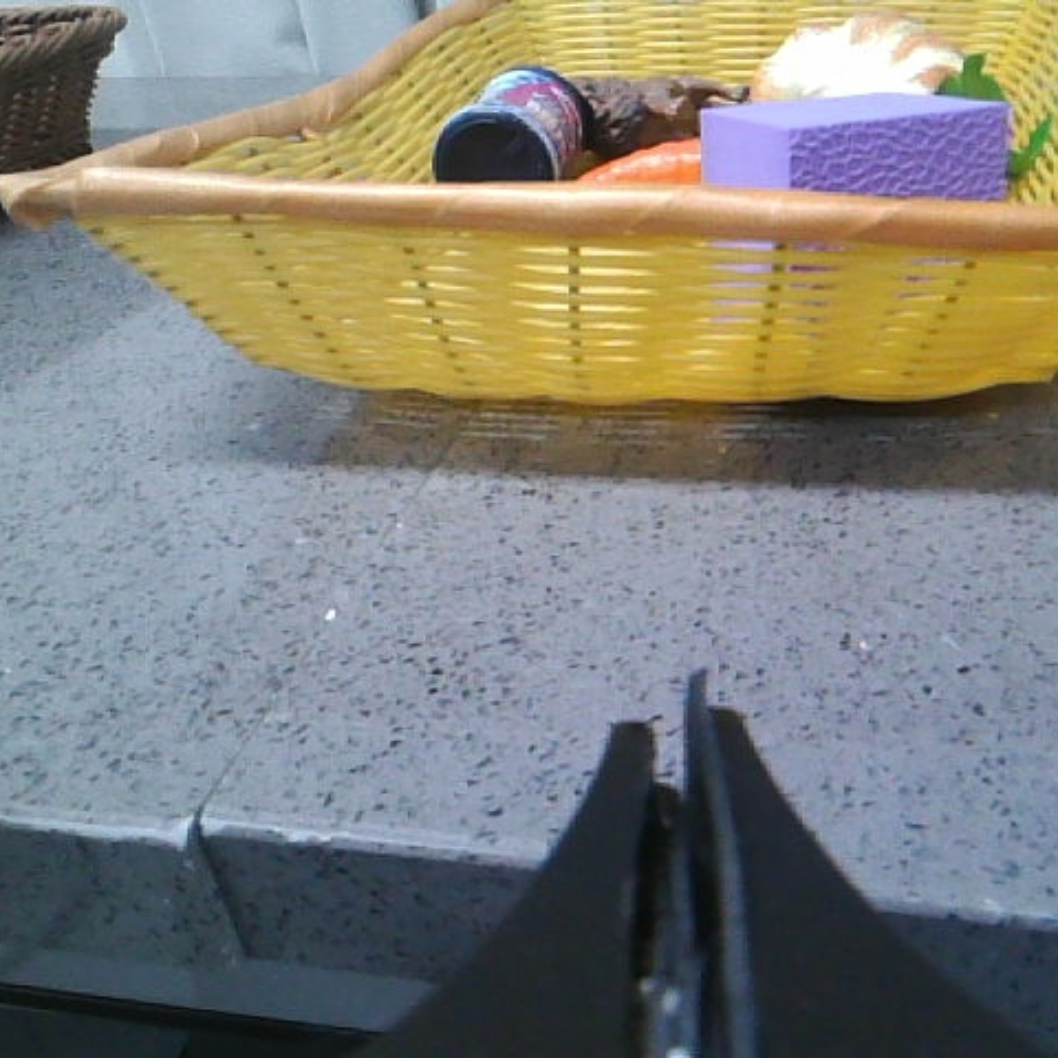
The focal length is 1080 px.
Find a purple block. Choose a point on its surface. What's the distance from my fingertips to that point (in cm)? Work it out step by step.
Where the fingertips would meet: pixel (686, 801), depth ≈ 11.7 cm
Purple block: pixel (865, 144), depth ≈ 25.7 cm
Forward = object depth − fingertip depth = 25.7 − 11.7 = 14.0 cm
Right of the fingertips ≈ 4.6 cm
Down from the fingertips ≈ -11.7 cm
Straight-line distance = √(forward² + right² + down²) = √(14.0² + 4.6² + (-11.7)²) = 18.8 cm
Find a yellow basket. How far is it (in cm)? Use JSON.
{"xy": [292, 219], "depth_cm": 24.0}
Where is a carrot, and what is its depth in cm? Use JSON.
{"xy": [668, 164], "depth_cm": 42.5}
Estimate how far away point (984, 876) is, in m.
0.177
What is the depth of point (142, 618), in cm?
24.3
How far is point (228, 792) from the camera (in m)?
0.199
